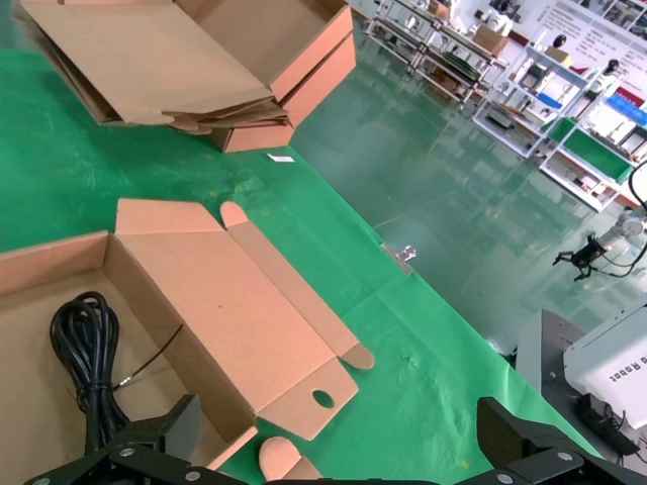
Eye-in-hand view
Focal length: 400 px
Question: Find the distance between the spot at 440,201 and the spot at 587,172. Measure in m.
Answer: Approx. 2.804 meters.

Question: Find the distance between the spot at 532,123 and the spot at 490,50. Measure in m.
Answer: Approx. 1.059 meters.

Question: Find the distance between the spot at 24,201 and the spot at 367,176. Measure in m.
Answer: Approx. 2.399 meters.

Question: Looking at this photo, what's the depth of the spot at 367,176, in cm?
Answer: Approx. 272.3 centimeters.

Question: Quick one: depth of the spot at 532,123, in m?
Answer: Approx. 4.998 meters.

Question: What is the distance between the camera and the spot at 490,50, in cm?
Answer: Approx. 481.3 centimeters.

